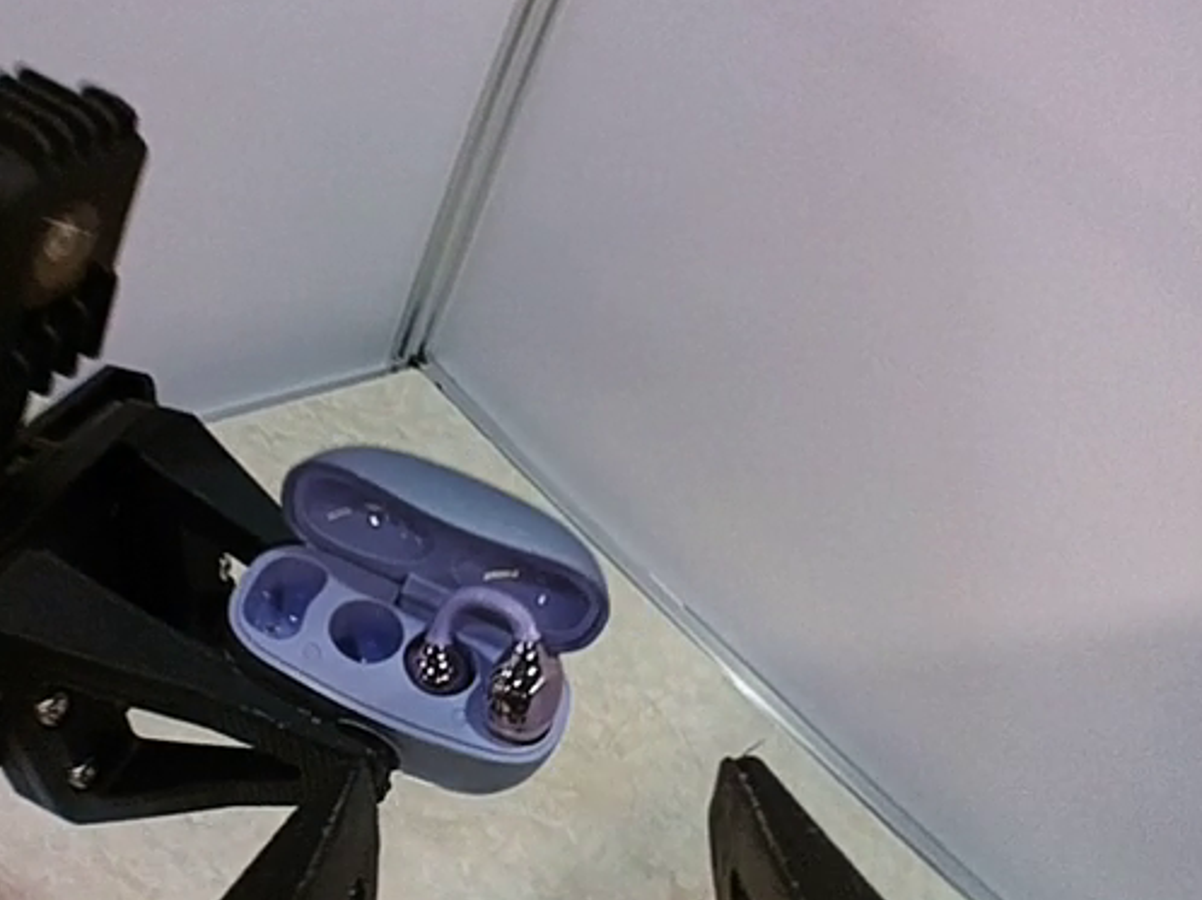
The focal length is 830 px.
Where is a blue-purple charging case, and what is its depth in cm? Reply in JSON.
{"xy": [399, 532], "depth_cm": 14.4}
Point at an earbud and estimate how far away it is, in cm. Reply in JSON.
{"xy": [527, 676], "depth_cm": 13.0}
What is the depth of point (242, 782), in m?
0.139
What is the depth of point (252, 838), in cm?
43.1
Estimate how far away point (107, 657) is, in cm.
11.9
